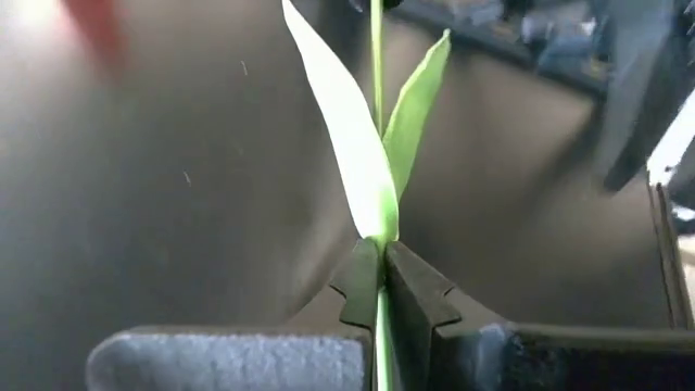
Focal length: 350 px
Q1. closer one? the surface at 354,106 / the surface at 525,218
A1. The surface at 354,106

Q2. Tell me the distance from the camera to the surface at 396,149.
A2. Approx. 11.9 cm

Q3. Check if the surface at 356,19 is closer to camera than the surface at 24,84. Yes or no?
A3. No

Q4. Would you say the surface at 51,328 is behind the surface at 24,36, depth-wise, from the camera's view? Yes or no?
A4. No

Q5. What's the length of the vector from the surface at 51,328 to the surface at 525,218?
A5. Approx. 31.8 cm

